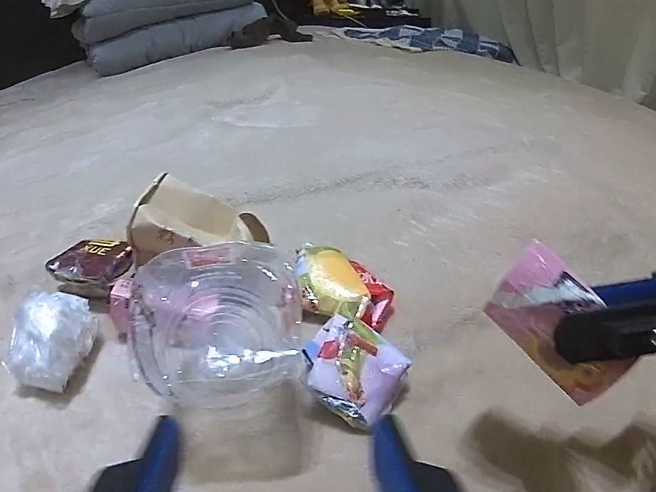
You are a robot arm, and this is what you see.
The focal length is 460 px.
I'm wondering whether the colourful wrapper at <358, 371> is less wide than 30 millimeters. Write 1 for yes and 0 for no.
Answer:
0
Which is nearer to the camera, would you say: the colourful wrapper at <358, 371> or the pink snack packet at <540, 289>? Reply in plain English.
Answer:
The pink snack packet is the nearer one.
